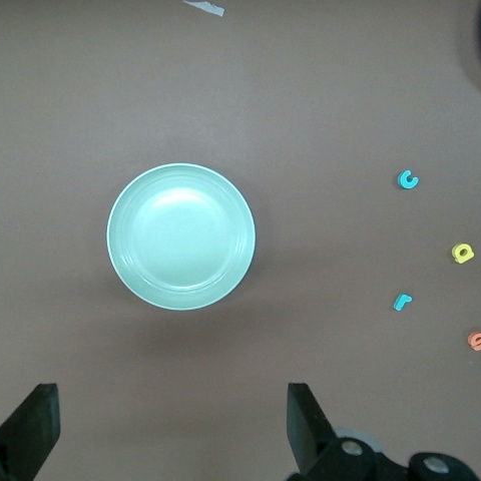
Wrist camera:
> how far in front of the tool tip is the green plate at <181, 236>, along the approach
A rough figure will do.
approx. 15 inches
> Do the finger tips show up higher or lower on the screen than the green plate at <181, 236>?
lower
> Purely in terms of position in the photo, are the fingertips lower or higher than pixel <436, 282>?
lower
